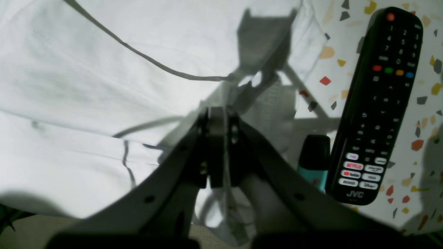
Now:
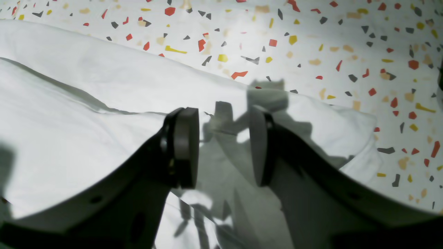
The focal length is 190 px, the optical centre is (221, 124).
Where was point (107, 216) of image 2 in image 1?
on the gripper
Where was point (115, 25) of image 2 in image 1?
out of view
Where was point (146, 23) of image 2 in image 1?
out of view
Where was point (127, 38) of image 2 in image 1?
out of view
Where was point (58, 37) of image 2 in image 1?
out of view
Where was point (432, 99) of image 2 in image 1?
out of view
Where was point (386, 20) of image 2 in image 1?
out of view
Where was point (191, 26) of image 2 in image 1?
out of view
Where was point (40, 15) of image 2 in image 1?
out of view
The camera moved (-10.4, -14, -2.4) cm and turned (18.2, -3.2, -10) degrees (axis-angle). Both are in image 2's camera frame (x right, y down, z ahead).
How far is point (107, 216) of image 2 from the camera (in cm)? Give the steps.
Match in image 1: it moves with the camera, so can't triangulate
Estimated depth ≈ 5.1 cm
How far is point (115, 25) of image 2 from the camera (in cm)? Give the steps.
Match in image 1: out of view, so can't triangulate
Estimated depth ≈ 24.8 cm
